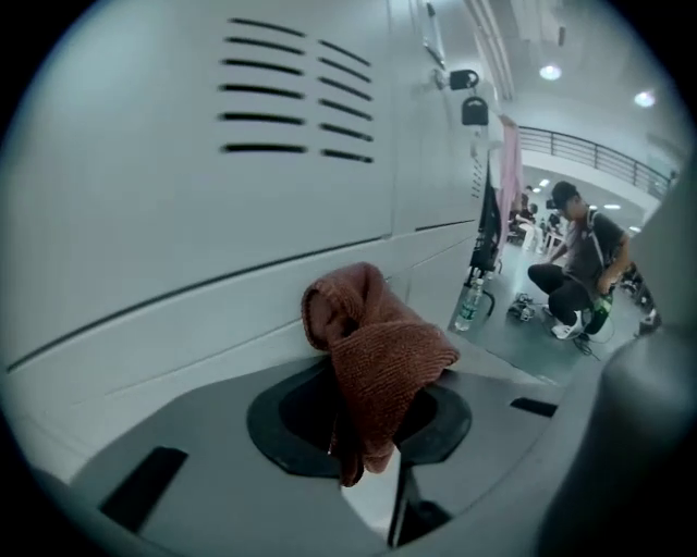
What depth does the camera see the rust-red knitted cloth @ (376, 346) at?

Depth: 77 millimeters.

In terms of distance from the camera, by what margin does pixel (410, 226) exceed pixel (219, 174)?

Close to 71 millimeters.

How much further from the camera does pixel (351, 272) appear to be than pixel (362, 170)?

Around 30 millimeters deeper.

